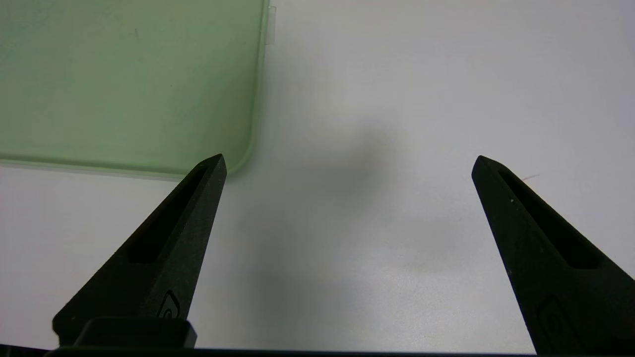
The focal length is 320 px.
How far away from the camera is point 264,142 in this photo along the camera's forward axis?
245 mm

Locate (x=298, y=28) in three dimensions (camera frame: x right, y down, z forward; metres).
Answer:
(-0.017, -0.118, 0.248)

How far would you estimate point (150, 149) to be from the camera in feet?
0.819

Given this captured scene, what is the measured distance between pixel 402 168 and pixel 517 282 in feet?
0.495

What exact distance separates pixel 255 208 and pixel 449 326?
0.537 ft

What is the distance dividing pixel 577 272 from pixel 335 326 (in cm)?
18.9

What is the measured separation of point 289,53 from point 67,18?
0.614ft

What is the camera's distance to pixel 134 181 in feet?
0.822

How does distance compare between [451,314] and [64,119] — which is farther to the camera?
[64,119]

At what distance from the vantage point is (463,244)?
0.229 metres

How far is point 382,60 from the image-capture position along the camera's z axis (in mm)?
242

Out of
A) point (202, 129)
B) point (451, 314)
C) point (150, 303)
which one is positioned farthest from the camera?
point (202, 129)

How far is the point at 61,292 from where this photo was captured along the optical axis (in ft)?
0.820

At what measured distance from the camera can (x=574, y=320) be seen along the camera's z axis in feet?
0.222

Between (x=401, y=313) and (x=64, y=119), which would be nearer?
(x=401, y=313)

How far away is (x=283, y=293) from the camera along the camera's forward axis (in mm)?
237

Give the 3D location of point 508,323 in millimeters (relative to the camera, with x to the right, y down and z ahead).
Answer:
(132, 100, 224)

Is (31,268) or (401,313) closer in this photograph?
(401,313)

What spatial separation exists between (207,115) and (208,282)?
0.127 meters

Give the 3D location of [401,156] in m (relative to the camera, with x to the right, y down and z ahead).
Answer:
(0.060, -0.017, 0.236)

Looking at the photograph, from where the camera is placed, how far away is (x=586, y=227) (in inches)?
8.81

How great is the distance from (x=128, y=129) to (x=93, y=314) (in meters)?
0.229

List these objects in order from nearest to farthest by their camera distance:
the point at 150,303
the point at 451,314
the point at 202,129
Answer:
the point at 150,303 < the point at 451,314 < the point at 202,129
